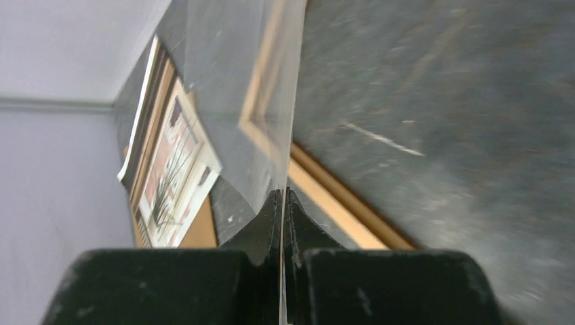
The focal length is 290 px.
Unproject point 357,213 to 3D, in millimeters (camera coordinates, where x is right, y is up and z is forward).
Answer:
(54, -38, 220)

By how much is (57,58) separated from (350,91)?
0.654 metres

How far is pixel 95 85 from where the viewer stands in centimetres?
72.9

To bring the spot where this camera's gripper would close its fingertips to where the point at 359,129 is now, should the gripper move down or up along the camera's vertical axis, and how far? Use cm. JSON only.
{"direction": "up", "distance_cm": 4.3}

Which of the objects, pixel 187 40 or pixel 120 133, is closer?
pixel 187 40

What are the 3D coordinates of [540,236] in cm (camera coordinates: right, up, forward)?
(13.1, -3.8, 15.0)

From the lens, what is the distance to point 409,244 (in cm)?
20.0

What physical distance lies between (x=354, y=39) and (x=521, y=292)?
0.191 m

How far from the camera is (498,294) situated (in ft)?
0.542

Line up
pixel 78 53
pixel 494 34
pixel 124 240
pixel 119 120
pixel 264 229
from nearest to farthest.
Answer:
pixel 264 229
pixel 494 34
pixel 78 53
pixel 119 120
pixel 124 240

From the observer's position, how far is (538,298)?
0.152 metres

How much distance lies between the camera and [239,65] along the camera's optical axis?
1.092 feet

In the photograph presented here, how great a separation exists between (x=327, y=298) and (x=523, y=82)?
0.177 metres

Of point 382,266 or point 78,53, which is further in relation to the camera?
point 78,53

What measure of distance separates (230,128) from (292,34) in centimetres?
13.9

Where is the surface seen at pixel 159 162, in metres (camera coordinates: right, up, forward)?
(-0.232, 0.003, 0.536)

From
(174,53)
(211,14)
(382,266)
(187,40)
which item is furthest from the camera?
(174,53)

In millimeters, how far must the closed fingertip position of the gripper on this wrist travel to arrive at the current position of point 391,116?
105

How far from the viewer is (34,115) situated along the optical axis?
72.7cm

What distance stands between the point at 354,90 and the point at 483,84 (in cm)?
8.5

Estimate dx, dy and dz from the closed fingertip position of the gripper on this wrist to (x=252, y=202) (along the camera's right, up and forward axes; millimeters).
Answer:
(-37, -27, 186)

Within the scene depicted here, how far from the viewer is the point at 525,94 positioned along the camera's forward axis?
0.491 feet

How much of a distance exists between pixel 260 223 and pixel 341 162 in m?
0.152

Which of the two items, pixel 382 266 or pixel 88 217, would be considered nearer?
pixel 382 266

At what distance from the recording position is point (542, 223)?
0.149 metres

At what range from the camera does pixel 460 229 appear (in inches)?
6.99

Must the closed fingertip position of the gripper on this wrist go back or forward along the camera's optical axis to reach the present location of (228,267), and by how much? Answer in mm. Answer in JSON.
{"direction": "back", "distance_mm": 117}
